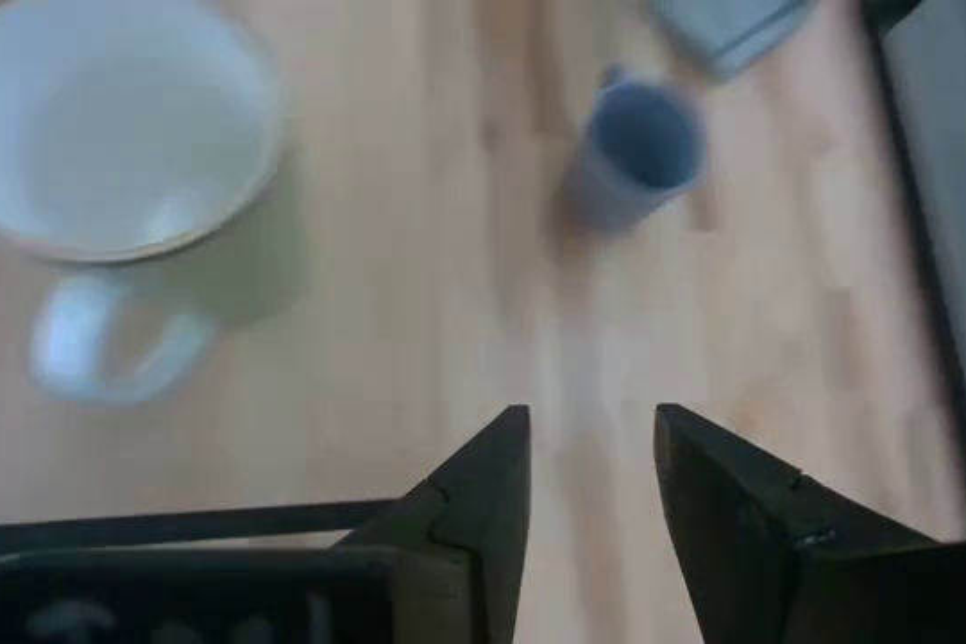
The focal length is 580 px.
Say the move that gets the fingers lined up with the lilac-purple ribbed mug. Right: 7.0 cm, up: 1.2 cm
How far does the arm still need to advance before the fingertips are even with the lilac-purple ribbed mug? 40.2 cm
